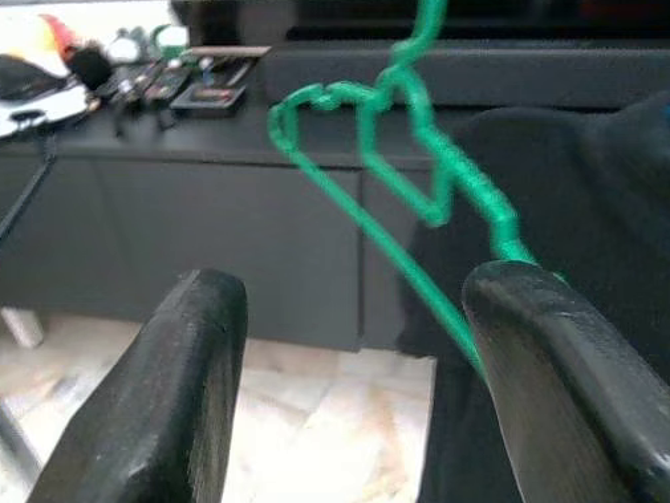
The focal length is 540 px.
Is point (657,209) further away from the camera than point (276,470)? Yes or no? No
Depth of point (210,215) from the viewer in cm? 78.9
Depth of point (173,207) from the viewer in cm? 79.3
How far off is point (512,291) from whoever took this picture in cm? 8.4
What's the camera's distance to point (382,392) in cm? 106.3
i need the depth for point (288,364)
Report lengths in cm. 113.0
